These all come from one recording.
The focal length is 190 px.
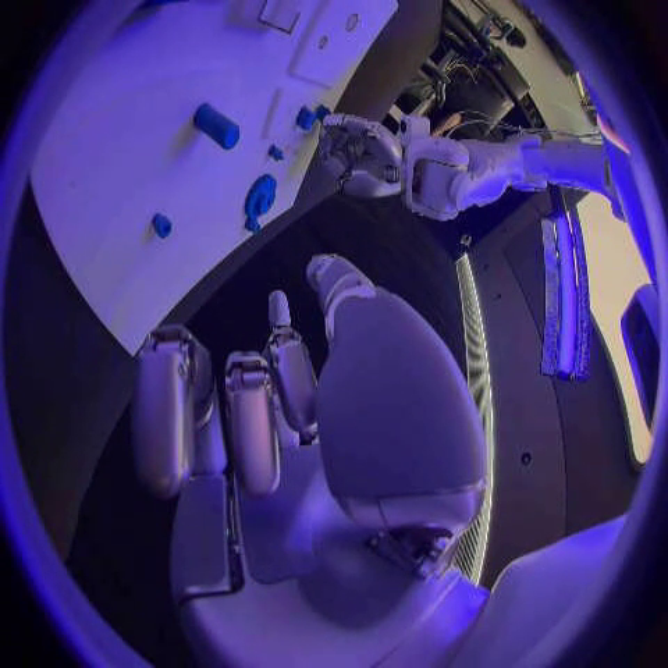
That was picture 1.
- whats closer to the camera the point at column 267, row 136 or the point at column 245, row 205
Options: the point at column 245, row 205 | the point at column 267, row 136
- the point at column 267, row 136
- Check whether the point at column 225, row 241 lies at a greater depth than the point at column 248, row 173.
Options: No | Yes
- Yes
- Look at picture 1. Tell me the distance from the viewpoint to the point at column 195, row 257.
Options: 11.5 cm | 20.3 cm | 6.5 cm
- 20.3 cm
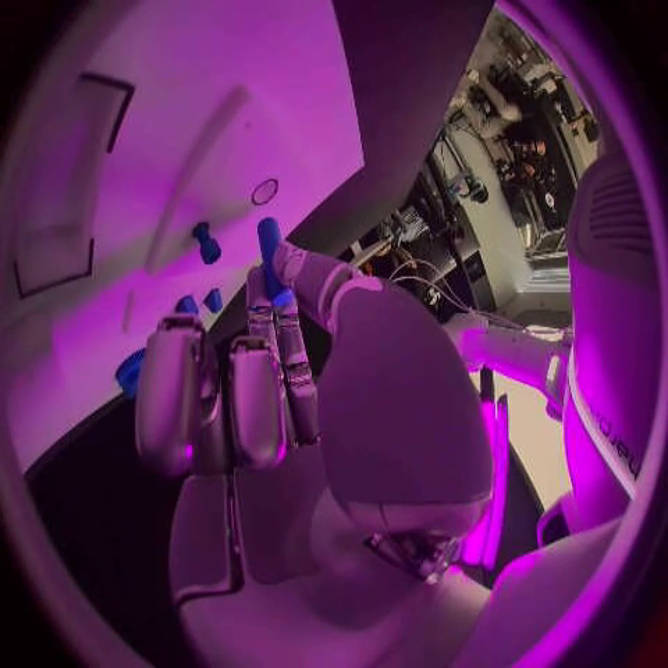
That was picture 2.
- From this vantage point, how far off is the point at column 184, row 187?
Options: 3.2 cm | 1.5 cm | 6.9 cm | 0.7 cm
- 6.9 cm
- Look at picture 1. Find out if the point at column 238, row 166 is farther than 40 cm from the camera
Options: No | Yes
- No
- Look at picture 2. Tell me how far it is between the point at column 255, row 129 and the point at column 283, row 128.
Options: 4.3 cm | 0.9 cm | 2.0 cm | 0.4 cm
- 2.0 cm
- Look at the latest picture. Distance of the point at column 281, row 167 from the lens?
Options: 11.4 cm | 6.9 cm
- 11.4 cm
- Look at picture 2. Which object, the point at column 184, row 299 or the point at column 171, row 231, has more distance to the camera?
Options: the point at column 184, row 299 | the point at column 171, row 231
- the point at column 184, row 299
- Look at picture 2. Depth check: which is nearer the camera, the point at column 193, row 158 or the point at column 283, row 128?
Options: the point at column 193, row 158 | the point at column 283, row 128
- the point at column 193, row 158
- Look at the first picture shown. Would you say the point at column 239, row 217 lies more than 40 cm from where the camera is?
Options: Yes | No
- No
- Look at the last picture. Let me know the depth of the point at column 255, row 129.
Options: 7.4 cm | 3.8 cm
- 7.4 cm
